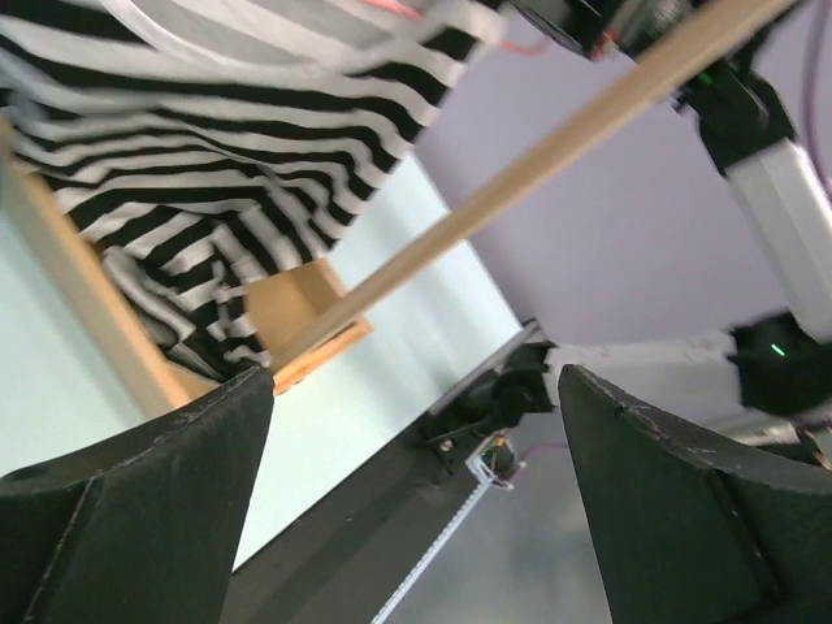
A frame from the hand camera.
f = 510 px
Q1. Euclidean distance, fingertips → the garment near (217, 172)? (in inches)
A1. ~14.6 in

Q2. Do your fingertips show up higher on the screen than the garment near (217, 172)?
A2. no

